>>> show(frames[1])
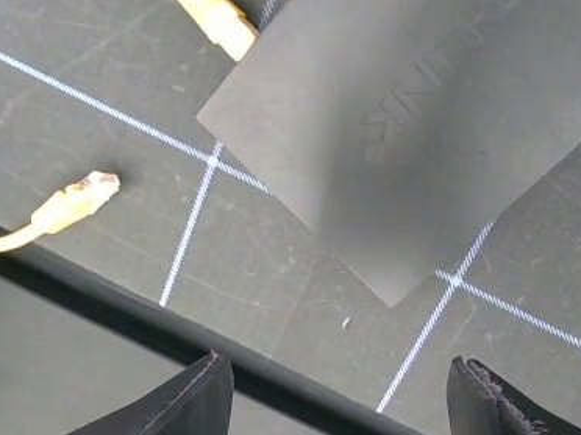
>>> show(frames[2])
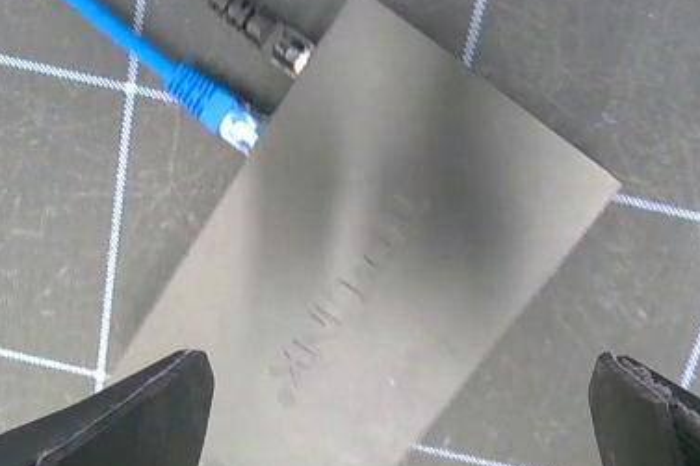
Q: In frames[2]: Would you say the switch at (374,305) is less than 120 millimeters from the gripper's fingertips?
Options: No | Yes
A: Yes
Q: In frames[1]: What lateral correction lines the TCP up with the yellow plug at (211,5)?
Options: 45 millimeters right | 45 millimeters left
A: 45 millimeters left
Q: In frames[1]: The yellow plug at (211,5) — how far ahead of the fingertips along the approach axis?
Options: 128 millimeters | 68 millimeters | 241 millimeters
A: 128 millimeters
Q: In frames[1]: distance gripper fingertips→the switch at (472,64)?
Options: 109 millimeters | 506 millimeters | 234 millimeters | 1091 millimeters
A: 109 millimeters
